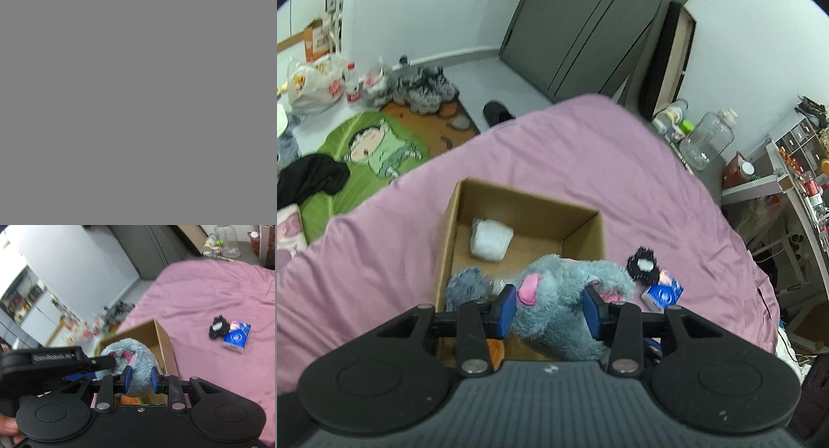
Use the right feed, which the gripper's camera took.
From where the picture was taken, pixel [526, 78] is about 1.309 meters away.
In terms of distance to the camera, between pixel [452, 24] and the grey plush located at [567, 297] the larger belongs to pixel [452, 24].
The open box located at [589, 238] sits 0.282 meters from the camera.
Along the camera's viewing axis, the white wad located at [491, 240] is 0.273 meters out.
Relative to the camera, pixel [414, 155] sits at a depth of 0.808 meters.
